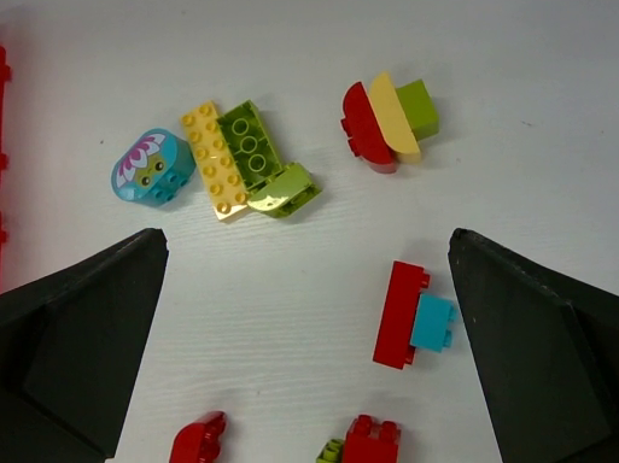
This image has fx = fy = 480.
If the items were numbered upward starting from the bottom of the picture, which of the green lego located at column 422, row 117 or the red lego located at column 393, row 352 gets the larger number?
the green lego
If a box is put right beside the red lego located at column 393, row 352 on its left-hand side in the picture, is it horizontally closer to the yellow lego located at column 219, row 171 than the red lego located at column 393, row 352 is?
yes
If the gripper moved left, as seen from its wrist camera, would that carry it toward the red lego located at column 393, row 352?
no
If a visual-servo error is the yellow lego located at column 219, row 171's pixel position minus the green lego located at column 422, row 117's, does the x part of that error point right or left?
left
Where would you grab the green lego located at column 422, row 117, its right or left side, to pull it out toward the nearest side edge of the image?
right
